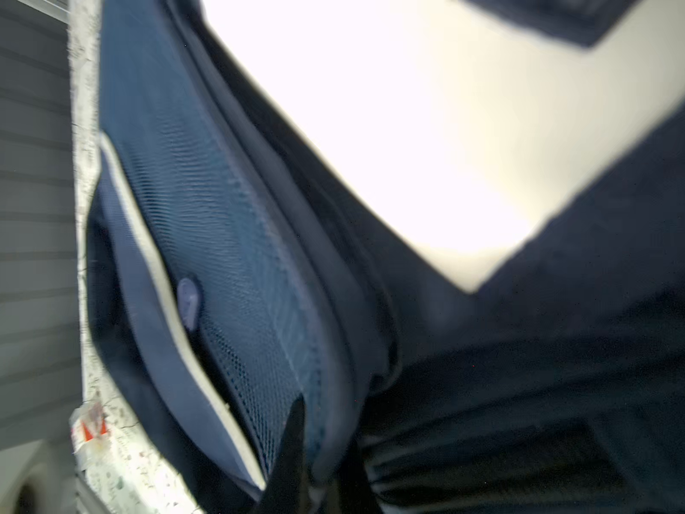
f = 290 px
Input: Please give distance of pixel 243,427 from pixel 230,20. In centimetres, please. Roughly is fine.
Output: 15 cm.
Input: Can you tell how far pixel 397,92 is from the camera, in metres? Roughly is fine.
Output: 0.07 m.
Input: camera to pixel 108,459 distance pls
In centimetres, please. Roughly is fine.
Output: 37 cm.
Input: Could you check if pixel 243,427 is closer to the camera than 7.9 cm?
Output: No.
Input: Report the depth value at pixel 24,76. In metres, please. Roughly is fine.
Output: 0.40 m.
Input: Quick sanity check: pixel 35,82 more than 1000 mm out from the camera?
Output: No.
